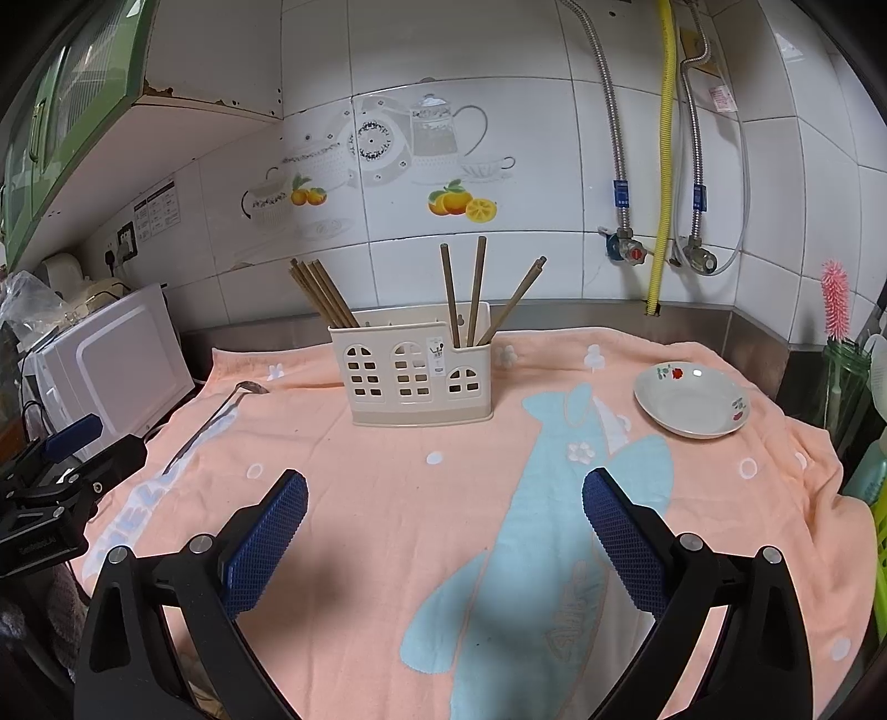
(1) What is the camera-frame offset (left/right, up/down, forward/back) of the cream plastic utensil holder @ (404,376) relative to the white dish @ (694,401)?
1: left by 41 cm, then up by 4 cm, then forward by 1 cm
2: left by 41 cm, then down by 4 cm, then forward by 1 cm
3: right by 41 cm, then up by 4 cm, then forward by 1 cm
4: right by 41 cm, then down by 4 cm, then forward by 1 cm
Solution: 1
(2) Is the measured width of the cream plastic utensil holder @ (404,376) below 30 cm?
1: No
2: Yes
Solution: 2
